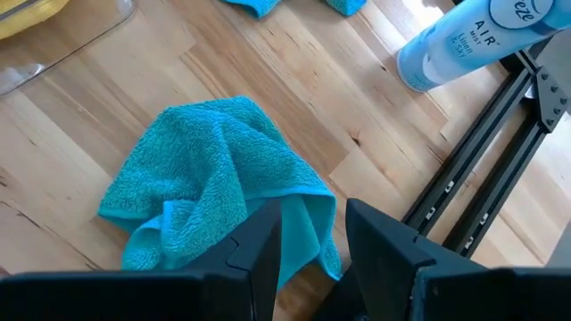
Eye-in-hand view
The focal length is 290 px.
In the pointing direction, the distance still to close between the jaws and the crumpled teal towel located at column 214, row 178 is 4in.
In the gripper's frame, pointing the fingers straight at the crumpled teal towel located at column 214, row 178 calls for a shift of 3in to the left and 1in down.
